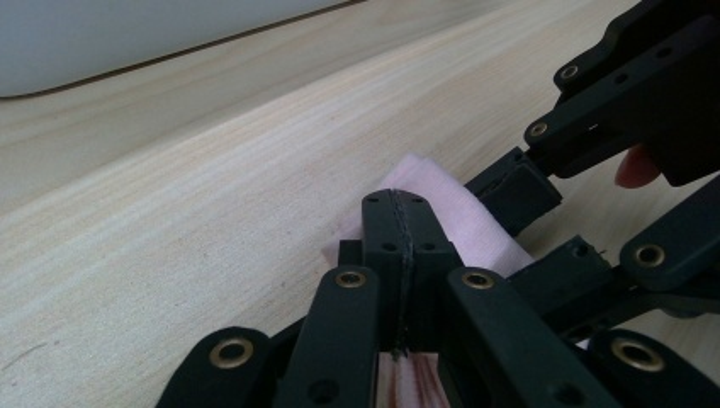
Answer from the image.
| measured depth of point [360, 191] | 142 millimetres |
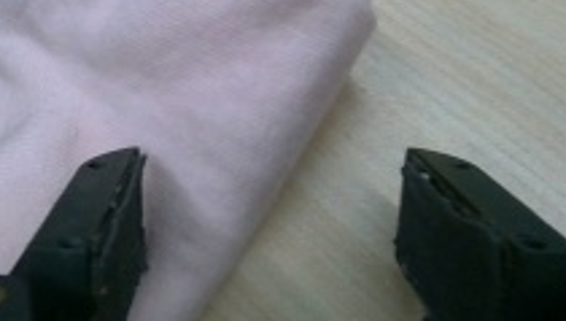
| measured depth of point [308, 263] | 112 millimetres |
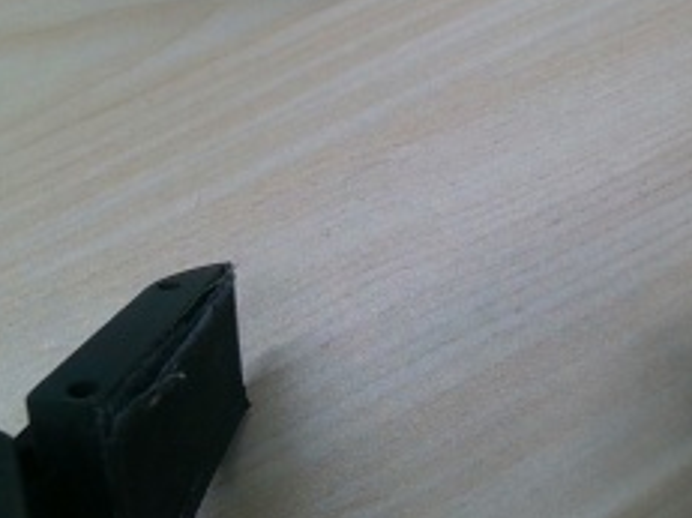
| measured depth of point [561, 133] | 125 millimetres |
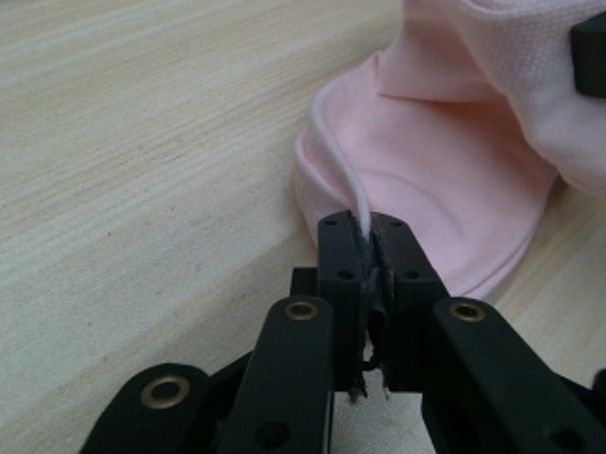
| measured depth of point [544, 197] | 135 millimetres |
